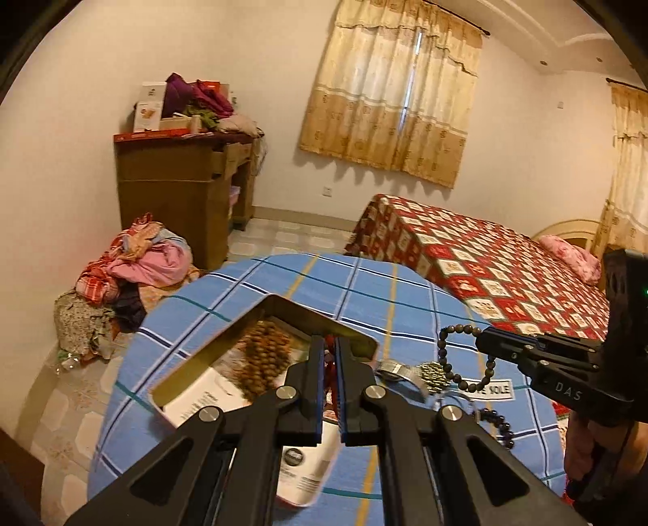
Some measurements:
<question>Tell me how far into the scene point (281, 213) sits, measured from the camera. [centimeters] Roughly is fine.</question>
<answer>I'd estimate 225 centimeters.</answer>
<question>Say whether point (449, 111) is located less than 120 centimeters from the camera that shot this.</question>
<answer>no</answer>
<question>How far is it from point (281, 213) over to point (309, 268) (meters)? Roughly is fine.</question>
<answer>Best guess: 1.93 meters.</answer>
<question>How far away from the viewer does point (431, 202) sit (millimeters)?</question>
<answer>The depth is 2241 millimeters.</answer>
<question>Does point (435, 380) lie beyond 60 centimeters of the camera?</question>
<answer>no</answer>
